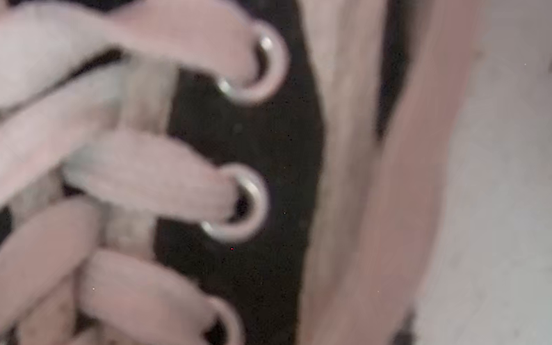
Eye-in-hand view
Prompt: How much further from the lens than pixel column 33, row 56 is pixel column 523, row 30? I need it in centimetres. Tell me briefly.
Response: How much farther pixel column 523, row 30 is than pixel column 33, row 56 from the camera: 5.3cm.

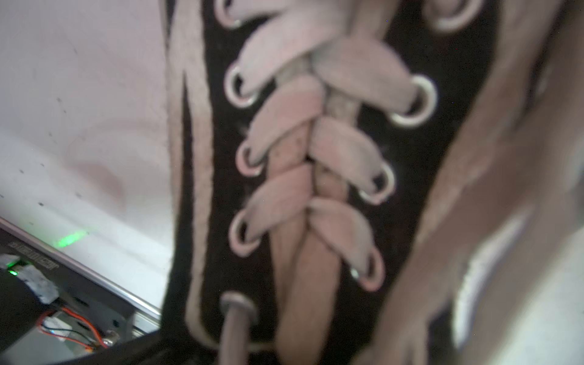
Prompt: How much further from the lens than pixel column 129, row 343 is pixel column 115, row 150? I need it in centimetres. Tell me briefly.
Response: How much farther pixel column 115, row 150 is than pixel column 129, row 343 from the camera: 5.4cm.

